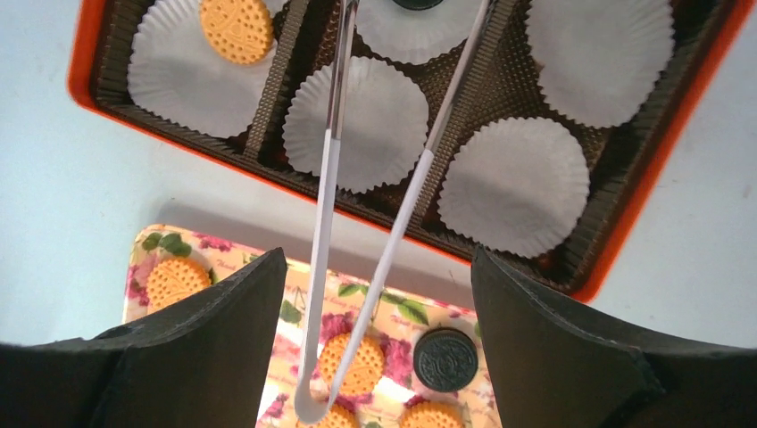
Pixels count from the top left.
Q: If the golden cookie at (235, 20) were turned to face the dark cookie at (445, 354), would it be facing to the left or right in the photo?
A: right
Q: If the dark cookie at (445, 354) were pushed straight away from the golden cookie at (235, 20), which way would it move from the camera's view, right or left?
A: right
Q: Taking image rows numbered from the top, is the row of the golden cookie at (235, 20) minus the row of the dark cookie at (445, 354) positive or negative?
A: negative
